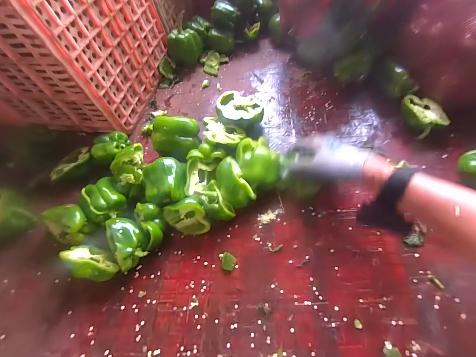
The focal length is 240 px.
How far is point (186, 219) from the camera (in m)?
0.40
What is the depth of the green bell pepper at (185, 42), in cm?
71.1
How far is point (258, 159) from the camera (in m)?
0.44
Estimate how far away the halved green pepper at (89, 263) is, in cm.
38.7
